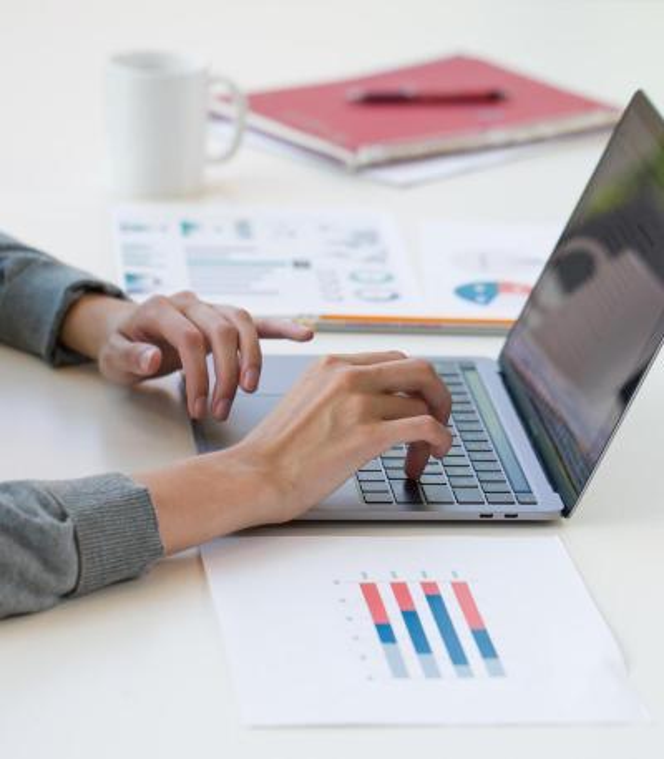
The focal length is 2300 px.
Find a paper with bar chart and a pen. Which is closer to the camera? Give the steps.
Paper with bar chart: at (412, 633), depth ≈ 120.7 cm
Pen: at (424, 97), depth ≈ 186.5 cm
Depths: 120.7 < 186.5
Answer: paper with bar chart
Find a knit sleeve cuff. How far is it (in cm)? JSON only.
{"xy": [110, 528], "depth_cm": 122.0}
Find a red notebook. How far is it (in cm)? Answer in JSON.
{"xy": [422, 122], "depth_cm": 182.6}
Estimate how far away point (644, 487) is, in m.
1.366
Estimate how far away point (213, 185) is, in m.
1.728
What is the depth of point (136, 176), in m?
1.681
